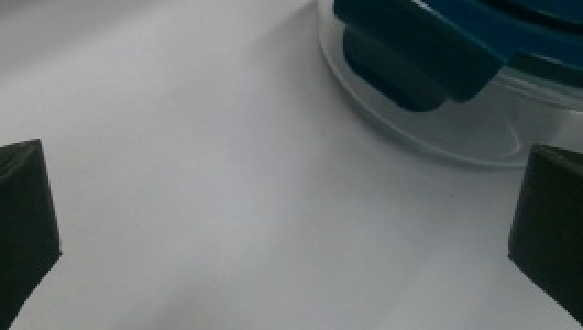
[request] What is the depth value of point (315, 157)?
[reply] 0.181 meters
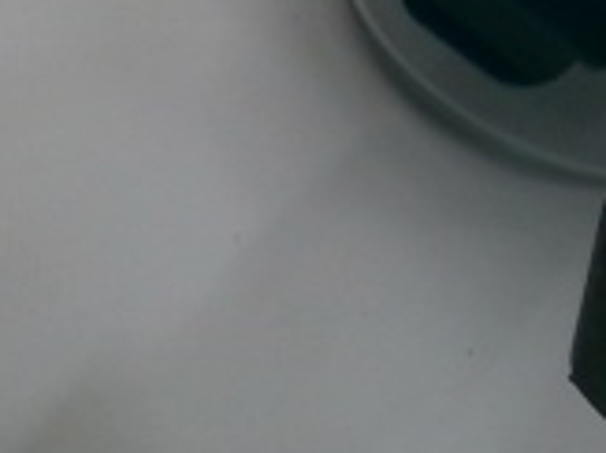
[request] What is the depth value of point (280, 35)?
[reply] 0.206 meters
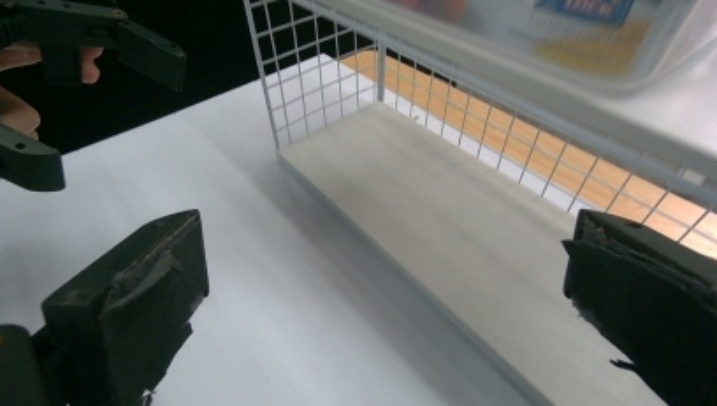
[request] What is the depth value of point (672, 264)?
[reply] 0.068 meters
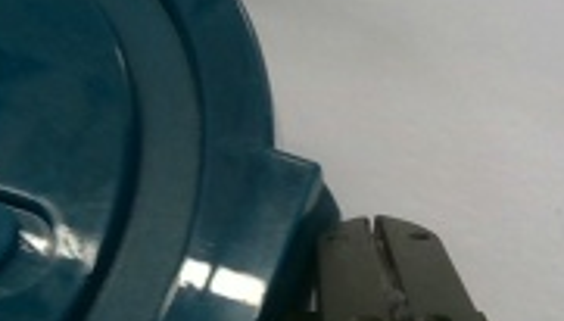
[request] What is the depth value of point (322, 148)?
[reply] 0.178 meters
